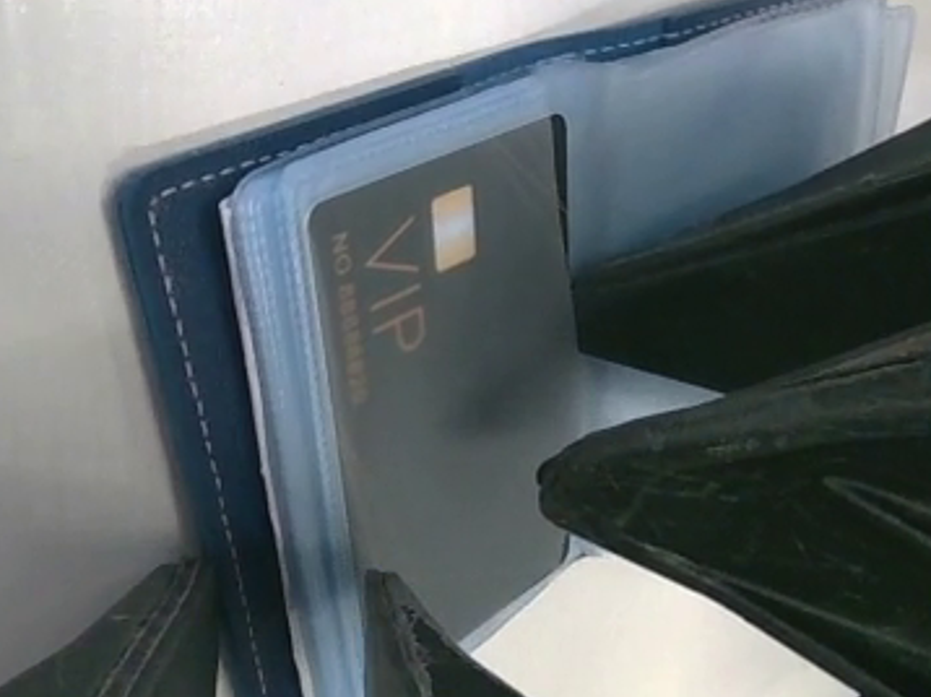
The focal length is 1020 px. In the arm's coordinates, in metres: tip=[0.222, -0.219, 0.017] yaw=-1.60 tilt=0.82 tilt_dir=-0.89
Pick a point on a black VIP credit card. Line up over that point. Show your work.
Black VIP credit card: pixel (440, 258)
Spot straight below the gripper: (272, 573)
Gap right in the picture: about 0.031 m
Gap up in the picture: about 0.043 m
Picture right, in the arm's axes = (cos(yaw), sin(yaw)) = (cos(-1.60), sin(-1.60)) = (-0.029, -1.000)
Picture up, in the arm's axes = (-sin(yaw), cos(yaw)) = (1.000, -0.029)
Move = gap right * picture right + gap up * picture up = 0.031 * (-0.029, -1.000) + 0.043 * (1.000, -0.029) = (0.042, -0.032) m
Target = tip + move = (0.222, -0.219) + (0.042, -0.032) = (0.264, -0.251) m
Distance to move = sqrt(0.042^2 + (-0.032)^2) = 0.053 m
Lined up to begin with (within 0.02 m)? 0.053 >= 0.02, so no
